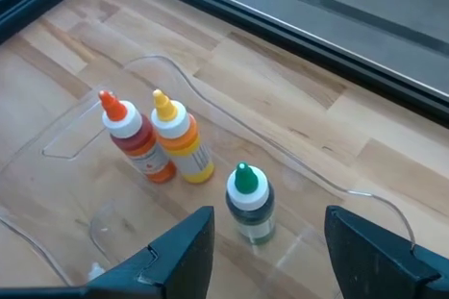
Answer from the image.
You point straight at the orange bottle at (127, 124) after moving 10 centimeters to the left and 0 centimeters up.
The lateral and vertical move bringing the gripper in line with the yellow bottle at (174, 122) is 7 centimeters to the left and 1 centimeter up.
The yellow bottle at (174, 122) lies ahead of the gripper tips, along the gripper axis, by 14 centimeters.
